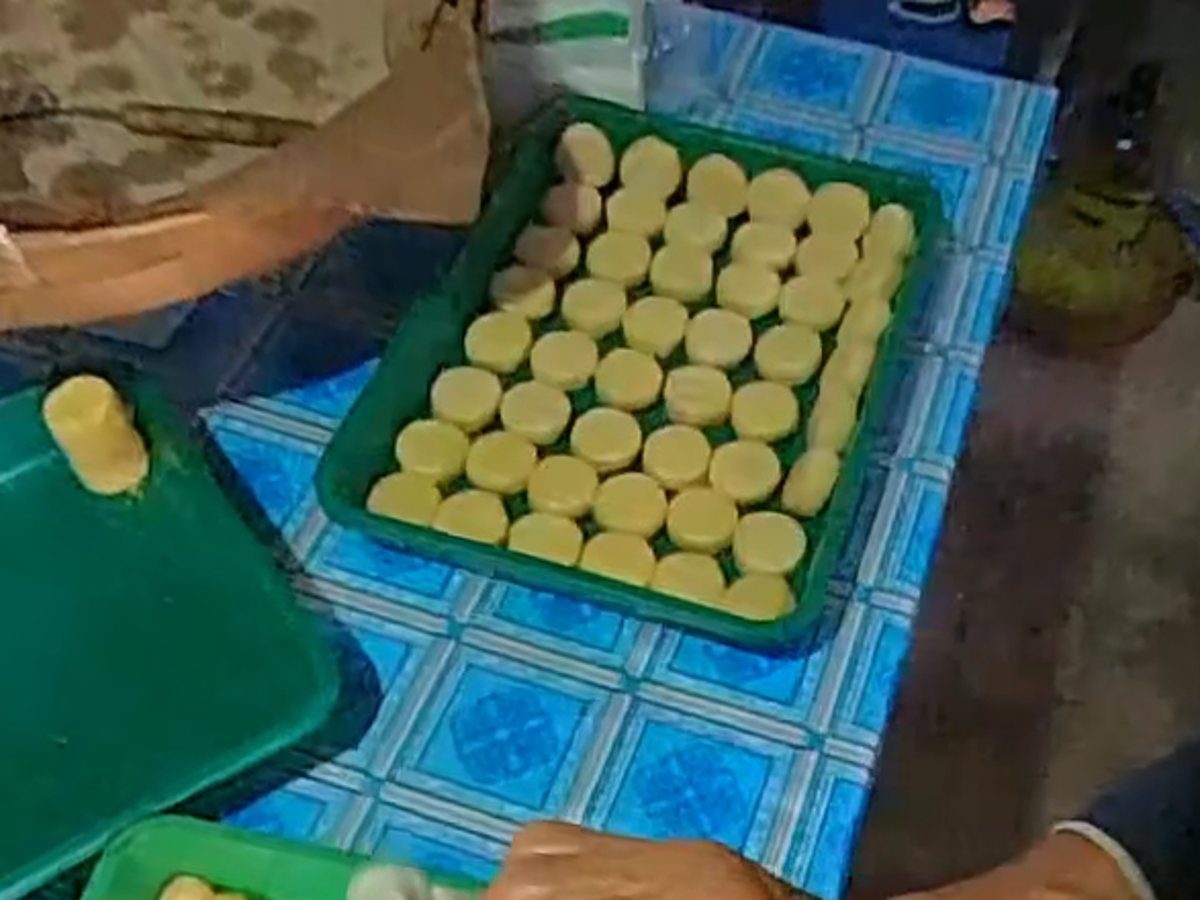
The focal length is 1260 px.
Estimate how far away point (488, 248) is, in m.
0.73
